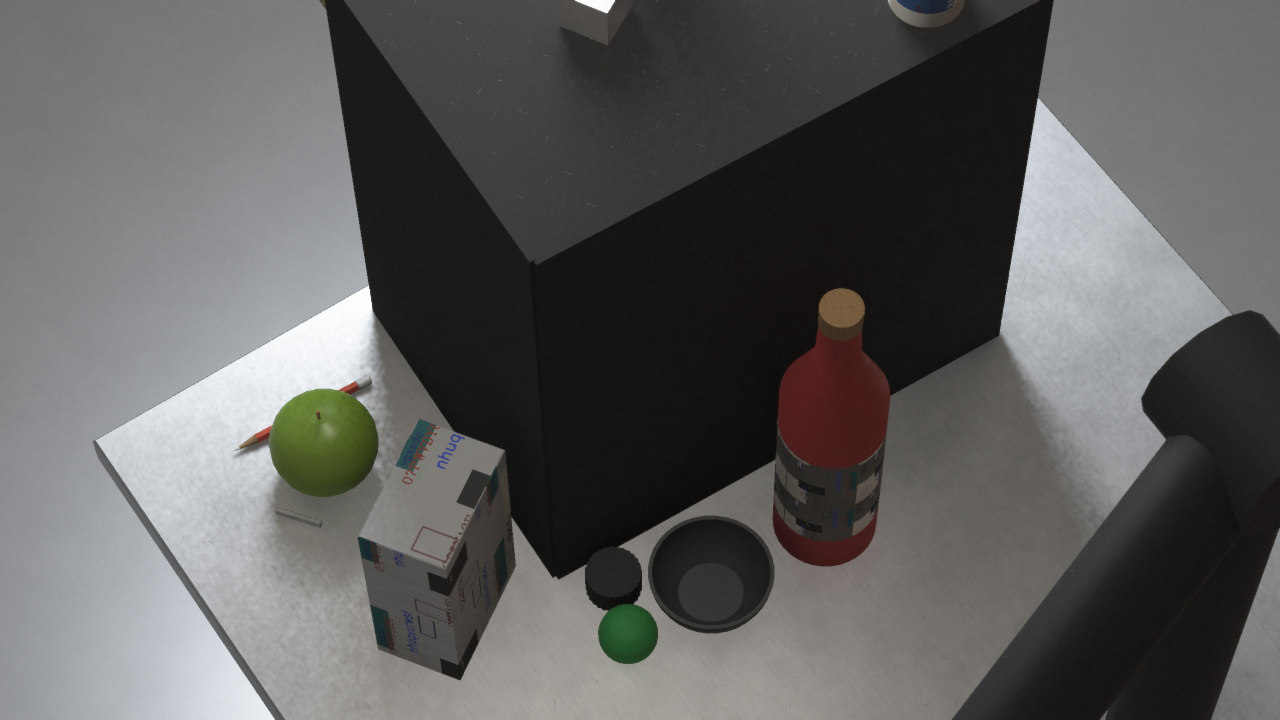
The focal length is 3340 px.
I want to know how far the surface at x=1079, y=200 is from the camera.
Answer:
8.5 ft
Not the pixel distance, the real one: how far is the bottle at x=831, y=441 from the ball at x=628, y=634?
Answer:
0.7 ft
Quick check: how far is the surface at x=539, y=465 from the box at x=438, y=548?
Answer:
0.3 ft
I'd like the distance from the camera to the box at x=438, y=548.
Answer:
7.3 ft
